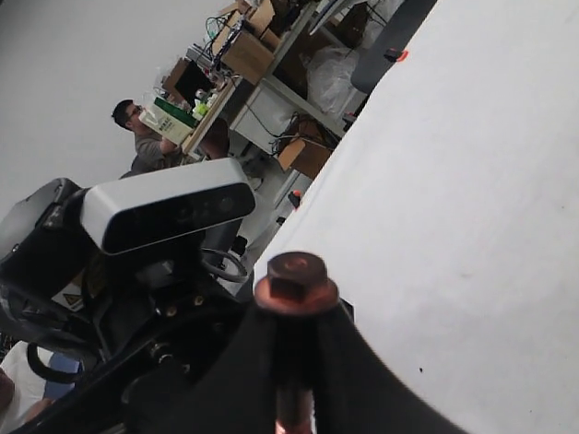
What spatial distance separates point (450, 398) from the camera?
32.1 centimetres

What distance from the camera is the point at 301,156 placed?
2.43 meters

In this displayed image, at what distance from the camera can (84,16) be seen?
317.2 cm

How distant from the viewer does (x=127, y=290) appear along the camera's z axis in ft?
0.62

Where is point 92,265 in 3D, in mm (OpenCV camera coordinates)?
(-95, 23, 222)

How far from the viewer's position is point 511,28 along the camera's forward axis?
49.6 cm

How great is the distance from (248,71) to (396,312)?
1867 millimetres

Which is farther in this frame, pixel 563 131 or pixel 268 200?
pixel 268 200

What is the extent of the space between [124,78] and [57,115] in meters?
0.55

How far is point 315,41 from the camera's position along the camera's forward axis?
2.43m

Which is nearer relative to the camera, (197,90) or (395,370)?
(395,370)

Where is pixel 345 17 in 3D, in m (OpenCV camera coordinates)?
(0.292, -1.049, 2.343)

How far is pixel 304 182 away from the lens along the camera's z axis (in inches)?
112.61

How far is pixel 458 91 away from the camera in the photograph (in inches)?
20.31

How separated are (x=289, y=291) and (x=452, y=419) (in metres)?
0.27

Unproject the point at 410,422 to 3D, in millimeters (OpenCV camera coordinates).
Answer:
(17, 30, 67)

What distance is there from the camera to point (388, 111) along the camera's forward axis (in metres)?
0.64

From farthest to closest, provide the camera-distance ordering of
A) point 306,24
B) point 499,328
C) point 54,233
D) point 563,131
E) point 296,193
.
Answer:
1. point 306,24
2. point 296,193
3. point 563,131
4. point 499,328
5. point 54,233

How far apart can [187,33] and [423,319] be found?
11.144 feet

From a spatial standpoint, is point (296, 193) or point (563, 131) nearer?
point (563, 131)

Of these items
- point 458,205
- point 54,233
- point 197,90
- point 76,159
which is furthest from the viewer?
point 76,159

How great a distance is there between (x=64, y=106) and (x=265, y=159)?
1536 mm

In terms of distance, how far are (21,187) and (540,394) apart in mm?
3799
